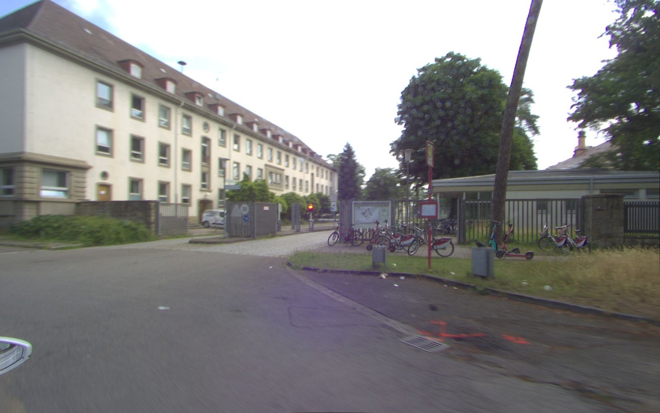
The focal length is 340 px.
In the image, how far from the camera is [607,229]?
14.0 m

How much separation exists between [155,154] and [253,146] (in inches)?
681

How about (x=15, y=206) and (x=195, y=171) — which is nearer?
(x=15, y=206)

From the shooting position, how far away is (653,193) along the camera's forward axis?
20687mm

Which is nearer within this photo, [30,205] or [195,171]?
[30,205]

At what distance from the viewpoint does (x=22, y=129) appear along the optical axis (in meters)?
21.5

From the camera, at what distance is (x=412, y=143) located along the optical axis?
34126 millimetres

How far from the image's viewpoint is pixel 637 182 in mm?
20866

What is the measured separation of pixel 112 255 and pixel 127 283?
17.2 feet

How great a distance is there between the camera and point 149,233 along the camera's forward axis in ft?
70.0

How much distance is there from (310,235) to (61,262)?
15.2 meters

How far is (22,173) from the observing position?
2145 centimetres

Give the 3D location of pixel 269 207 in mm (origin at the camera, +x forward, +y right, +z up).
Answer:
(21852, -3952, 366)

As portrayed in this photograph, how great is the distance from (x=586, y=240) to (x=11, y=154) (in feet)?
104

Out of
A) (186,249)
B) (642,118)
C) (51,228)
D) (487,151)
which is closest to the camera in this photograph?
(186,249)

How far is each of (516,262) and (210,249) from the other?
11.5 metres

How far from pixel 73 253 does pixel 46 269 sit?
392 cm

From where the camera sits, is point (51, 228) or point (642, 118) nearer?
point (51, 228)

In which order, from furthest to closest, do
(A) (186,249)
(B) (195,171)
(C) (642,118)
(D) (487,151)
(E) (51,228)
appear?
(B) (195,171) > (D) (487,151) > (C) (642,118) > (E) (51,228) > (A) (186,249)

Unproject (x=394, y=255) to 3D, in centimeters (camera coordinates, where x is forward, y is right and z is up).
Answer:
(1211, 229, -148)

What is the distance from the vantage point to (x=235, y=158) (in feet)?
140

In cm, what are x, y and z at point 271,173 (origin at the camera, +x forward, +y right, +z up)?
(5228, -921, 576)

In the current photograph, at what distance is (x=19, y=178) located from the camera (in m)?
21.6
